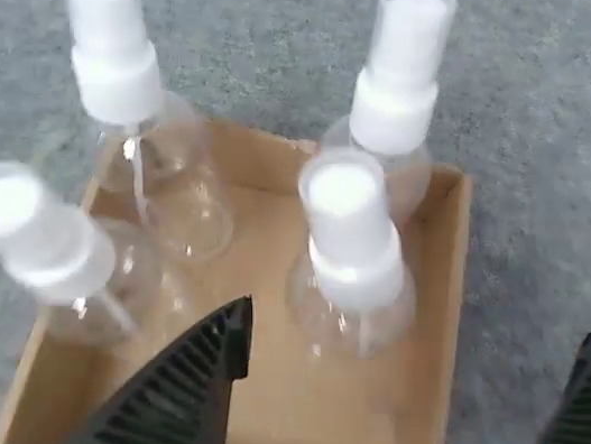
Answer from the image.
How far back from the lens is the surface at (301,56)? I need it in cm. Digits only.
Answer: 34.2
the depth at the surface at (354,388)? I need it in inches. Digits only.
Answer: 10.3
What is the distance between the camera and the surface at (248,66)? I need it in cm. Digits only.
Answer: 34.1
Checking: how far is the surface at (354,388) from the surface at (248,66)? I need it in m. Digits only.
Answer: 0.216
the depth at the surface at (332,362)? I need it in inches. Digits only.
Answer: 10.5
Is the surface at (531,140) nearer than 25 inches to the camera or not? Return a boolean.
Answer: True
